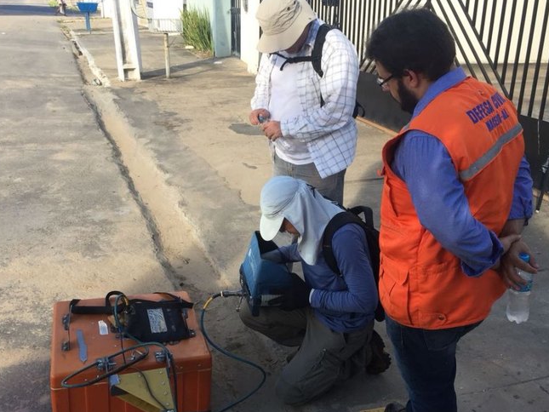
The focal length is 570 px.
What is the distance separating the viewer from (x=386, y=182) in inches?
72.7

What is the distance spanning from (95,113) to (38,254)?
4831 mm

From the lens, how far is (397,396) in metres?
2.79

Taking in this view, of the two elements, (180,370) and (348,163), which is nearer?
(180,370)

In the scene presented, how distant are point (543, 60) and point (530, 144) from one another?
8.21 meters

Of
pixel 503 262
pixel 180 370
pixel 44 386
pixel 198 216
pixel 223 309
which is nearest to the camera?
pixel 503 262

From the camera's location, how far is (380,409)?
2672mm

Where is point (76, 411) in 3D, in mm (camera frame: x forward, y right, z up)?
(2388, -809, -840)

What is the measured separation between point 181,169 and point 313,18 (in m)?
3.28

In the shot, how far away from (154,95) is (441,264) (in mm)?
8615

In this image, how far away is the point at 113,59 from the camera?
13766mm

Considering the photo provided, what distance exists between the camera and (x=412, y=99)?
1.81 meters

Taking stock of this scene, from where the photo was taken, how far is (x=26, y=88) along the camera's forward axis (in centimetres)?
1038

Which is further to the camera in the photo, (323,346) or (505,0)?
(505,0)

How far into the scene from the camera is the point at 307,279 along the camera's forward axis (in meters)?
2.74

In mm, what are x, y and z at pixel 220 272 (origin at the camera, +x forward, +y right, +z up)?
(4076, -383, -471)

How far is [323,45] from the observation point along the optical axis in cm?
309

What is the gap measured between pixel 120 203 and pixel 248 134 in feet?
8.13

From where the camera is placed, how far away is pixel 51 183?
5.79m

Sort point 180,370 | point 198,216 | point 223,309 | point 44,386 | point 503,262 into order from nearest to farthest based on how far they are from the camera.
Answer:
point 503,262 → point 180,370 → point 44,386 → point 223,309 → point 198,216

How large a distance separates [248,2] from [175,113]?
15.8ft

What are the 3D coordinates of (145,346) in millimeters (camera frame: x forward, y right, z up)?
(2431, -540, -585)

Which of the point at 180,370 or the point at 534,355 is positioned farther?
the point at 534,355
